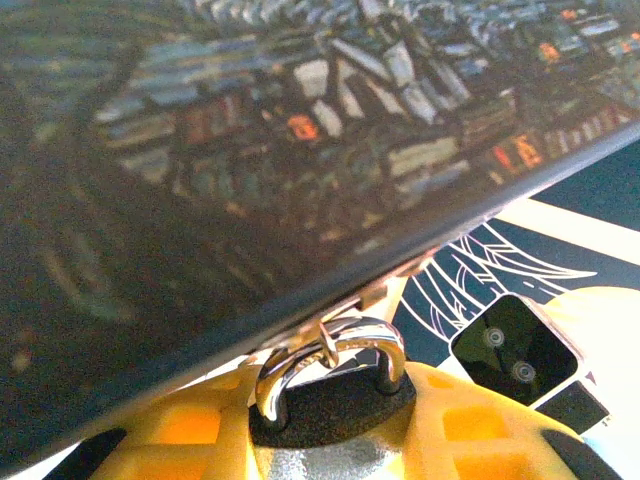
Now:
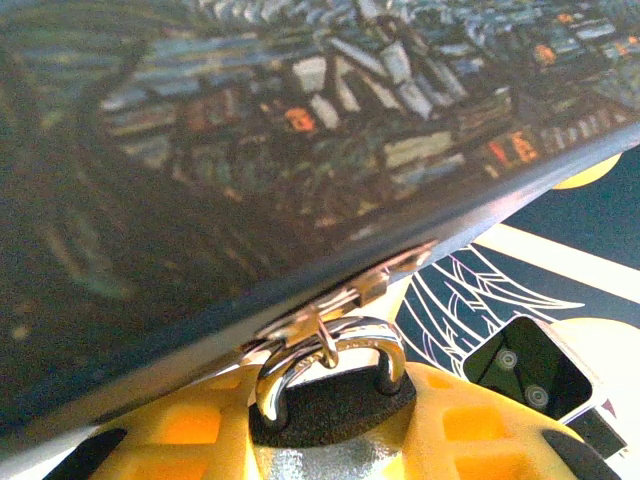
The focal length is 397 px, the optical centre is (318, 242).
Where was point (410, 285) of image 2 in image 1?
hidden
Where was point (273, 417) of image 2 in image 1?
moved
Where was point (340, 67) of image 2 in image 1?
moved
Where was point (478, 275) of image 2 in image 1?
[486, 247]
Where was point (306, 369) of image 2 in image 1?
moved
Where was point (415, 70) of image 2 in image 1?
moved
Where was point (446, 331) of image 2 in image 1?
[454, 305]
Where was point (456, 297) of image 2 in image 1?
[464, 270]
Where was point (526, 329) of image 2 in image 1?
moved
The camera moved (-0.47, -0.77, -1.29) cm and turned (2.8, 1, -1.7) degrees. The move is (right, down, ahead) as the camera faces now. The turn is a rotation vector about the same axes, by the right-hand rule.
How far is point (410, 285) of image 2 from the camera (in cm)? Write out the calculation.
Same point in image 1: hidden, so can't triangulate
Estimated depth ≈ 67.1 cm
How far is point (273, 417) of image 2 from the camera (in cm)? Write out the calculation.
Same point in image 1: it moved, so can't triangulate
Estimated depth ≈ 7.0 cm
